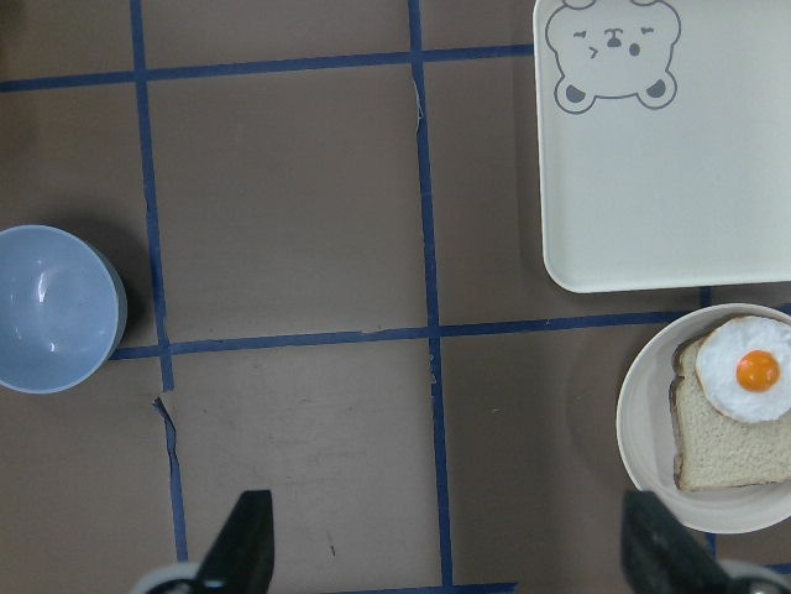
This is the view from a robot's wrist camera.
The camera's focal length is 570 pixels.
Prompt: How far must the end effector move forward until its tips are level with the bread at <721, 451>? Tell me briefly.
Response: The bread at <721, 451>: 32.0 cm.

Prompt: what sideways move puts the gripper in line with the fried egg at <743, 365>? Tell me briefly.
Response: Around 27.2 cm right.

Prompt: How deep is the fried egg at <743, 365> relative to the fingertips, in the gripper's pointing direction? Tell me briefly.
Response: 31.7 cm or so.

Prompt: sideways offset the bread at <721, 451> vs gripper
Tell me briefly.
Response: That's 26.0 cm right.

